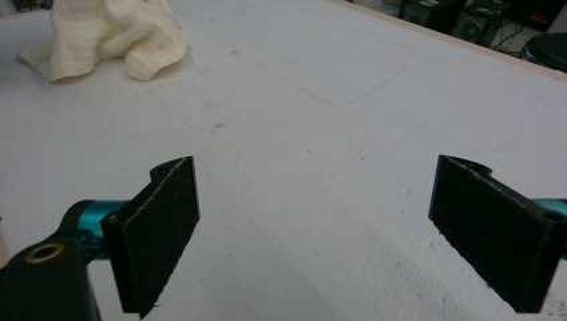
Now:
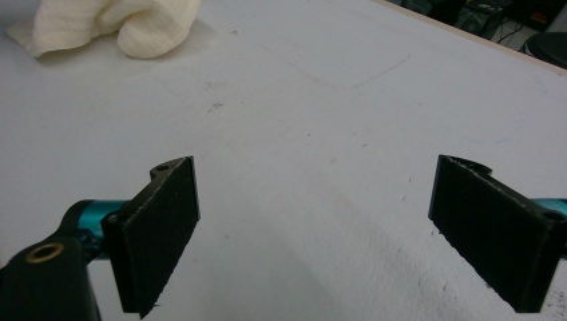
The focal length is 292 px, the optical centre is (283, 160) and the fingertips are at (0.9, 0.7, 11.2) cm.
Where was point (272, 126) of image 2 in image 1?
[272, 144]
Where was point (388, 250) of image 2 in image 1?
[388, 264]
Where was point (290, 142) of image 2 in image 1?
[290, 159]
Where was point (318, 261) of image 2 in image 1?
[319, 276]
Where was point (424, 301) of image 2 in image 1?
[424, 314]
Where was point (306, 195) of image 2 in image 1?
[306, 212]
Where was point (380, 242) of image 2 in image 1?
[380, 256]
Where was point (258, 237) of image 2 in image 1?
[260, 254]
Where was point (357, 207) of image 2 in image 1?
[356, 222]
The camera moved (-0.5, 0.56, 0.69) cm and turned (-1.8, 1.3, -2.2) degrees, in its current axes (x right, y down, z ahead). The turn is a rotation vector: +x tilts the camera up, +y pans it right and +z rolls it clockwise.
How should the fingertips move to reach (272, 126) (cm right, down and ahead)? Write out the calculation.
In image 1: (272, 144)
Lens distortion: small
With the camera's turn undone = (272, 144) rotated by (1.8, -1.3, 2.2) degrees = (266, 134)
Parallax in y = 134 − 126 = 8 px, too small to triangulate
Estimated depth ≈ 23.6 cm
Right of the camera = (x − centre x) × depth / focal length = (272 − 283) × 23.6 / 292 = -0.9 cm
Down from the camera = (y − centre y) × depth / focal length = (126 − 160) × 23.6 / 292 = -2.7 cm
From the fingertips = (right, down, depth) − fingertips = (-0.9, -2.7, 23.6) − (0.9, 0.7, 11.2) = (-1.8, -3.4, 12.4) cm
Between the fingers? no
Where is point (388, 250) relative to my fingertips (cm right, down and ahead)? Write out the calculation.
In image 1: (388, 264)
Lens distortion: small
With the camera's turn undone = (388, 264) rotated by (1.8, -1.3, 2.2) degrees = (376, 257)
Parallax in x = 376 − 388 = -12 px
Pixels from centre = 376 − 283 = 93 px
Depth = (focal length × move right − pixels from centre × move ahead) / parallax = (292 × (-0.5) − 93 × 0.69) / (-12) = (-146 − 64.17) / (-12) = -210.17 / (-12) = 17.5 cm
Right of the camera ≈ 6.4 cm
Down from the camera ≈ 5.5 cm
From the fingertips = (right, down, depth) − fingertips = (6.4, 5.5, 17.5) − (0.9, 0.7, 11.2) = (5.5, 4.8, 6.3) cm
Between the fingers? no
